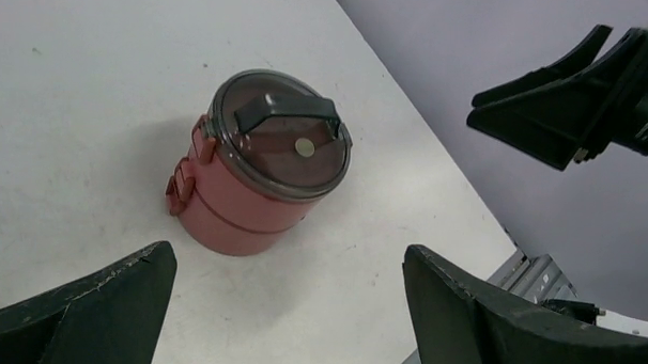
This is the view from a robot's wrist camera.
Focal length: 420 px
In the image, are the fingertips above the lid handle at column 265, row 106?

no

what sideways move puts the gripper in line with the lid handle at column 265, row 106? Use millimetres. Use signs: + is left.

27

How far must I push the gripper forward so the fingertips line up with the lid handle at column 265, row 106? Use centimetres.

20.8

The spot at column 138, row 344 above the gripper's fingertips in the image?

no

